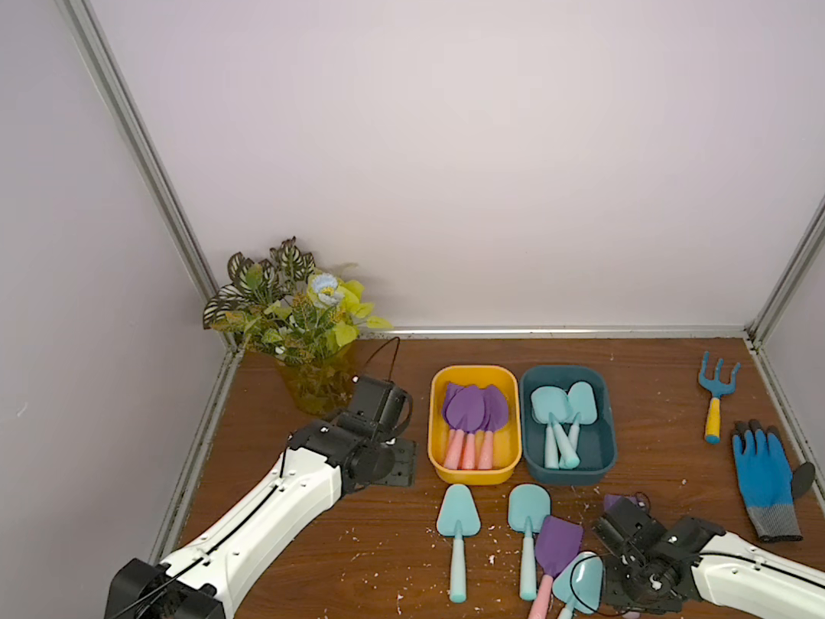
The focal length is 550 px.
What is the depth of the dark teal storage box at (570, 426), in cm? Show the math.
Real size ~ 23.9 cm
Edges: (570, 365), (570, 487)
Size in pixels = 487 - 365 = 122 px
Distance from the camera = focal length * real size / size in pixels = 550 * 23.9 / 122 = 107.7 cm
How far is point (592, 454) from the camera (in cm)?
101.6
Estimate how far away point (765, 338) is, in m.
1.237
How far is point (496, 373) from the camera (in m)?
1.081
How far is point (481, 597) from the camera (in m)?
0.867
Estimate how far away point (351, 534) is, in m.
0.941
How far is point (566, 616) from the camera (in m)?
0.835
